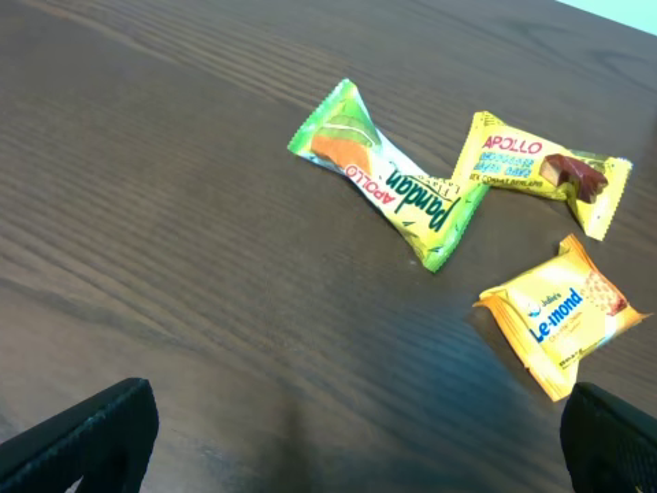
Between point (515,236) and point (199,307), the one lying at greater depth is point (515,236).
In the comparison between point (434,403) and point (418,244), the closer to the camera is point (434,403).
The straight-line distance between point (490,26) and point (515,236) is 27.4 cm.
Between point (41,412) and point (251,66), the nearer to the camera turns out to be point (41,412).
